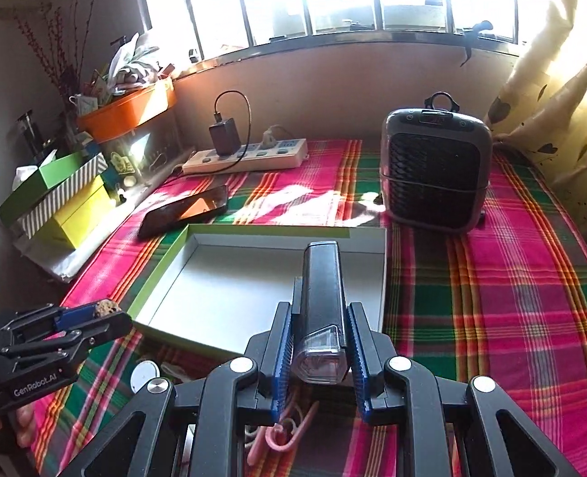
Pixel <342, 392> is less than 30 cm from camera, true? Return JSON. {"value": true}
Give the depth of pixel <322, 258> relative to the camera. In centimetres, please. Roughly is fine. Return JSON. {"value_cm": 13}
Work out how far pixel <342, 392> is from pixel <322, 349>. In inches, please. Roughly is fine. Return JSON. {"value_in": 5}
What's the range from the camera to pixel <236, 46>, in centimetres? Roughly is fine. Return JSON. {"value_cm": 52}
